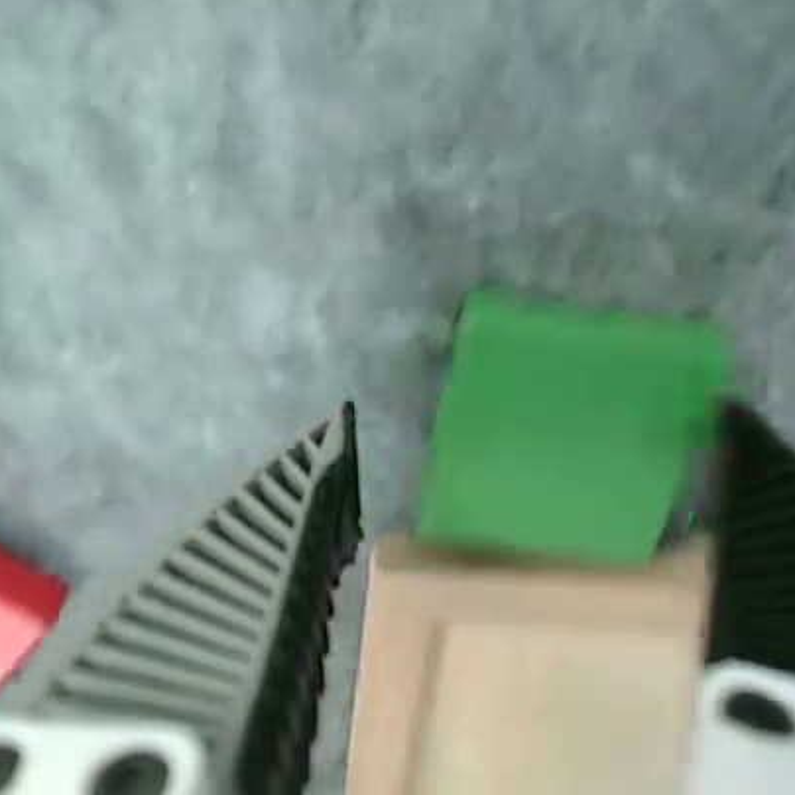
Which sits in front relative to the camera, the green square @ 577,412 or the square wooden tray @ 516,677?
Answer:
green square
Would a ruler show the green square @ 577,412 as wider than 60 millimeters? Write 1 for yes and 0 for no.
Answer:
0
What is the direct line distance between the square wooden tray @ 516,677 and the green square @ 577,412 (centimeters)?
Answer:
5.9
